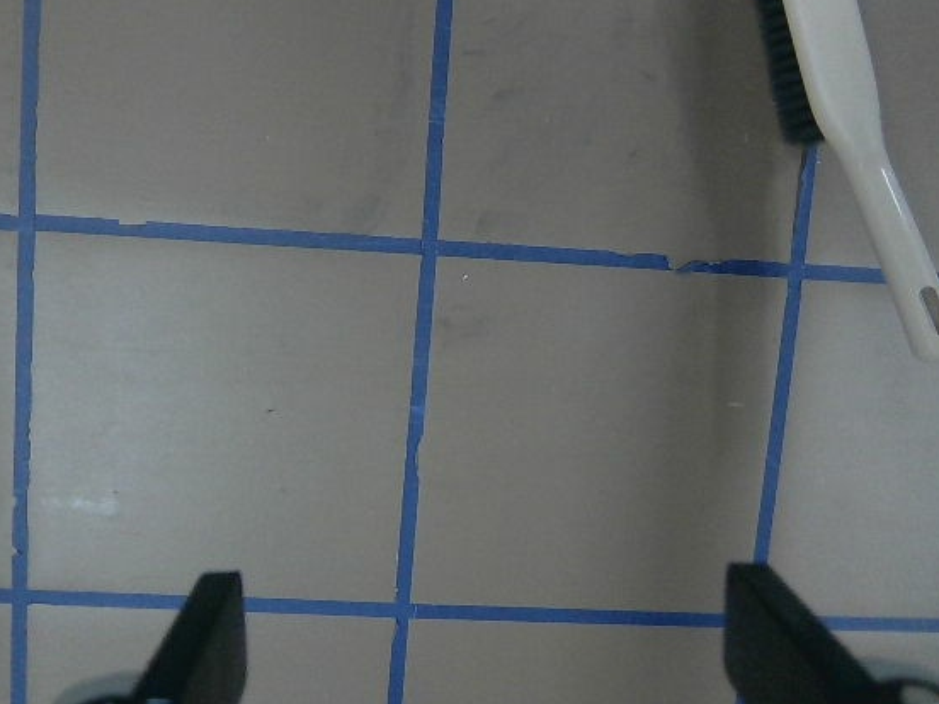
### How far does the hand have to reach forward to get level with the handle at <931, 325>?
0.268 m

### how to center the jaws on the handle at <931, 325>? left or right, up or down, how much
0.264 m to the right, 0.019 m up

